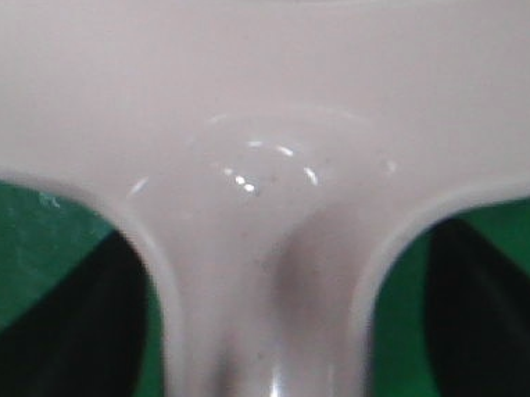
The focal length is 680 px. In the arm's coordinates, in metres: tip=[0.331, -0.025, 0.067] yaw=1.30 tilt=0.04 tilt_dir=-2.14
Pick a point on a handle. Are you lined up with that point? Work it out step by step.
Handle: at (262, 351)
Where the gripper would land: (289, 271)
Error right in the picture ≈ -0.003 m
Error up in the picture ≈ 0.006 m (measured in the arm's xy plane; from this camera angle, the point appears below the landing spot)
Picture right, in the arm's axes = (cos(yaw), sin(yaw)) = (cos(1.30), sin(1.30)) = (0.267, 0.964)
Picture up, in the arm's axes = (-sin(yaw), cos(yaw)) = (-0.964, 0.267)
Move = error right × picture right + error up × picture up = -0.003 × (0.267, 0.964) + 0.006 × (-0.964, 0.267) = (-0.007, -0.001) m
Target = tip + move = (0.331, -0.025) + (-0.007, -0.001) = (0.324, -0.026) m
Distance to move = √((-0.007)² + (-0.001)²) = 0.007 m
Lined up (within 0.02 m)? 0.007 < 0.02, so yes
